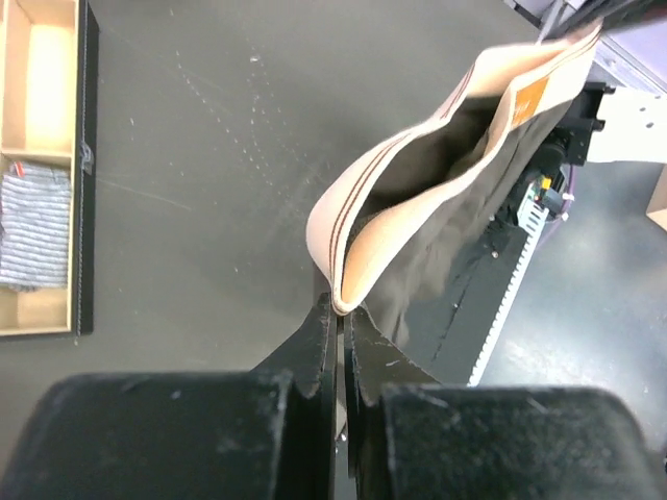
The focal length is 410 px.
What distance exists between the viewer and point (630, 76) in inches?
25.76

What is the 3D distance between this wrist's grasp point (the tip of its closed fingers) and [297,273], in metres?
0.321

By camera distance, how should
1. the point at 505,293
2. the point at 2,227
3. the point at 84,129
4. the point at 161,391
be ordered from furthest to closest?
the point at 505,293 → the point at 84,129 → the point at 2,227 → the point at 161,391

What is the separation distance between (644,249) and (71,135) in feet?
2.530

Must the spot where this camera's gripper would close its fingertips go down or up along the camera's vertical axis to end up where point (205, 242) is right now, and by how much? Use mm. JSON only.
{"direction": "up", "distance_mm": 28}

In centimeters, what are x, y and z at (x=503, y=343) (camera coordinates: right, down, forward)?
(21.2, 11.9, 52.0)

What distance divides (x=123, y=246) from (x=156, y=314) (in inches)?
3.10

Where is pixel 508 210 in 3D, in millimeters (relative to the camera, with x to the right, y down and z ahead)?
(225, -53, 539)

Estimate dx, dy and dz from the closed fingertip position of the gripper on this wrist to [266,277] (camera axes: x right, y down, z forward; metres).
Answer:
(-0.082, 0.011, 0.307)

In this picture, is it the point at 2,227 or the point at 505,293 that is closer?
the point at 2,227

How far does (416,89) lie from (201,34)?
10.96 inches

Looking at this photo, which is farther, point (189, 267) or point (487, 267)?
point (487, 267)

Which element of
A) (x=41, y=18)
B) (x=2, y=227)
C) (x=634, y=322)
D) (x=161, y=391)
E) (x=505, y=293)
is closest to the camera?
(x=161, y=391)

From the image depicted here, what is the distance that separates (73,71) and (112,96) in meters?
0.054

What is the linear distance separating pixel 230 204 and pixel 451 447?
1.480 ft

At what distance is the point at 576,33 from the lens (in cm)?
24.5

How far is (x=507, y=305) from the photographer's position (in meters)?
0.528

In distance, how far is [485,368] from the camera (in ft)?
1.668

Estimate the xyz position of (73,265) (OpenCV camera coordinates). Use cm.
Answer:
(-24.0, 1.3, 36.5)

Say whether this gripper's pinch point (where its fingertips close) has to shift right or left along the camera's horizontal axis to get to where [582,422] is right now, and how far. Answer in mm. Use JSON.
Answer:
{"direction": "right", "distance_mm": 18}

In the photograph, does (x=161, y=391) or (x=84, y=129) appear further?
(x=84, y=129)

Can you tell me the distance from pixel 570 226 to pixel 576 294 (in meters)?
0.097

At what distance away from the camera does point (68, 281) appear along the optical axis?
36.0 cm

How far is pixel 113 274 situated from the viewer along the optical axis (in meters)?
0.414

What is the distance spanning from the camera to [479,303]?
1.700ft

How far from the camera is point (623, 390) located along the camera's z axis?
0.556 meters

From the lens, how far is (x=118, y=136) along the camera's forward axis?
17.14 inches
